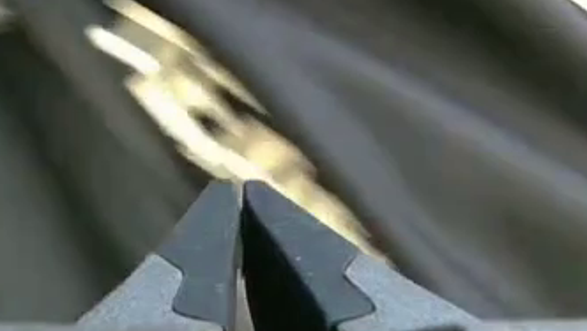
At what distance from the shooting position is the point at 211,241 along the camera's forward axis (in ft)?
0.255

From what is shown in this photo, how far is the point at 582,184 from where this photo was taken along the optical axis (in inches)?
8.77

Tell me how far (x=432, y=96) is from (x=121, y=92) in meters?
0.109

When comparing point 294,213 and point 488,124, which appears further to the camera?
point 488,124

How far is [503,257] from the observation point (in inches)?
8.36

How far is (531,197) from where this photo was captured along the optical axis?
21.2 cm

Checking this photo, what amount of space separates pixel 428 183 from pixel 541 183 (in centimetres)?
3.8

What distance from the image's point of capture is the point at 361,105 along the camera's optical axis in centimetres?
20.6

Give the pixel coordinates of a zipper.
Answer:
(172, 91)

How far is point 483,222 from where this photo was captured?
211 mm

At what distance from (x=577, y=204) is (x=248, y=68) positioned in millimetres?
121

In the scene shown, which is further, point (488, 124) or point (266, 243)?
point (488, 124)

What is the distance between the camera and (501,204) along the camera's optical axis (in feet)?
0.694

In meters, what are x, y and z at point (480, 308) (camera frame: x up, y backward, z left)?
(-0.046, -0.205, -0.059)

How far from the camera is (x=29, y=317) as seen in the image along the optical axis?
0.172m

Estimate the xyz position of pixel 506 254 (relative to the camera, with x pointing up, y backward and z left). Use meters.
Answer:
(-0.029, -0.213, -0.070)

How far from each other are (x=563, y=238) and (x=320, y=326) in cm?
17.1
